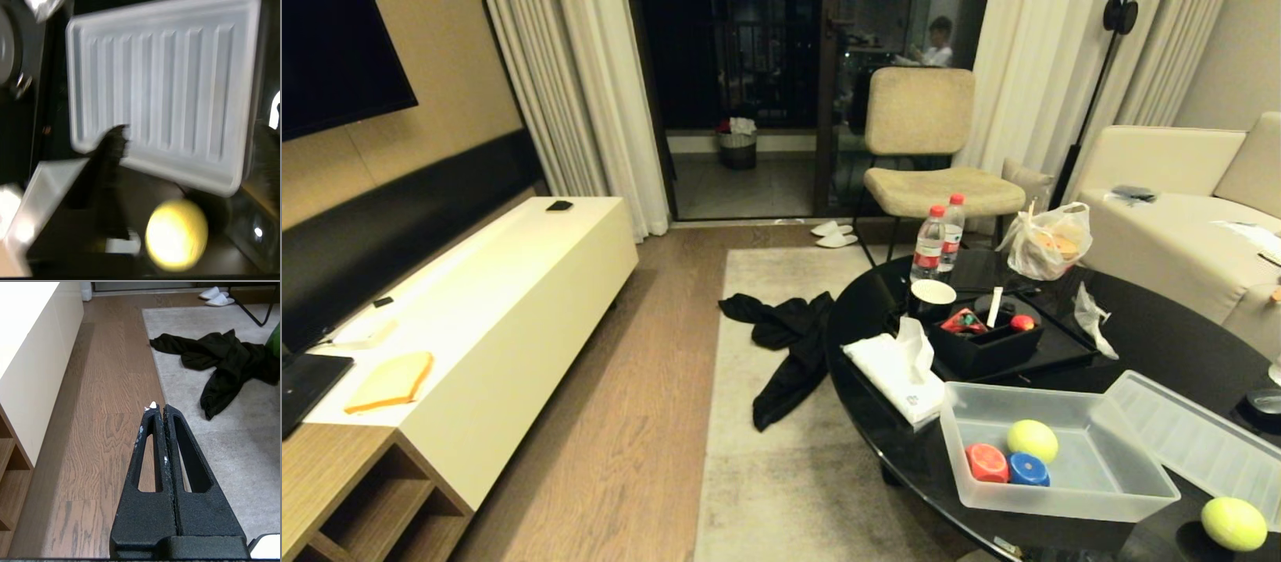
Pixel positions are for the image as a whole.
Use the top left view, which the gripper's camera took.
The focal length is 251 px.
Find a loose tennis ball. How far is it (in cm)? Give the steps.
Location: (177, 233)
Opposite edges: (145, 235), (207, 235)
Apparent size = 207 - 145 = 62 px
Real size ≈ 6.7 cm
Depth = focal length × real size / apparent size = 251 × 6.7 / 62 = 27.1 cm
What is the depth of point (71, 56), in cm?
37.2
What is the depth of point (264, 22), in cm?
21.6
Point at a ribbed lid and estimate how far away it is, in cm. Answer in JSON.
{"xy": [159, 93], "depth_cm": 30.0}
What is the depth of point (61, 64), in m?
0.39
